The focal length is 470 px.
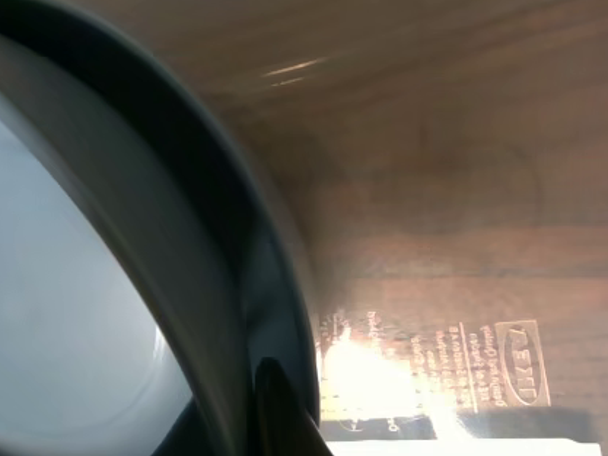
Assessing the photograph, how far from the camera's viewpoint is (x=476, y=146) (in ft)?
0.450

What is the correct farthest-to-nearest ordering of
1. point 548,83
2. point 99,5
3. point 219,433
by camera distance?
1. point 99,5
2. point 548,83
3. point 219,433

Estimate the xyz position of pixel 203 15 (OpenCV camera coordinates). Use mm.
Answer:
(-33, -69, 148)

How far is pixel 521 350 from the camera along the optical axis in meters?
0.142

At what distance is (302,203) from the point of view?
0.150m

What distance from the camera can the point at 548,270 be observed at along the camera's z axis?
138 mm

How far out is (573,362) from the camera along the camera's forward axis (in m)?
0.140

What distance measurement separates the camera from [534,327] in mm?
141

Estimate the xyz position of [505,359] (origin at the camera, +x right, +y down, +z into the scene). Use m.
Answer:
(0.057, 0.037, 0.143)

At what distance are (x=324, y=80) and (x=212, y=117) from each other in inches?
1.50

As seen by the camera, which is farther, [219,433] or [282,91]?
[282,91]

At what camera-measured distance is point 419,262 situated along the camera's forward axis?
0.145 m

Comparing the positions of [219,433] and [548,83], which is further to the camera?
[548,83]

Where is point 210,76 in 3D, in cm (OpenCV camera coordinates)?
(-3.1, -4.9, 15.1)

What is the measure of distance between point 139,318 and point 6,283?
0.039 meters

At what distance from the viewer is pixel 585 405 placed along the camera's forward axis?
0.141m

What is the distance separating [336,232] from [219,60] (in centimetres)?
6.6

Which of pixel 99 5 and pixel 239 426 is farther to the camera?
pixel 99 5

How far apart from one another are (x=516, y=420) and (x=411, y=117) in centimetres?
9.2

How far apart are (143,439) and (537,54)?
0.147m

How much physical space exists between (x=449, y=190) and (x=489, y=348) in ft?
0.155

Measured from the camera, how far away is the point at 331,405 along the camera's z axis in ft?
0.512

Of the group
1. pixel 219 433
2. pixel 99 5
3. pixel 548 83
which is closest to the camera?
pixel 219 433
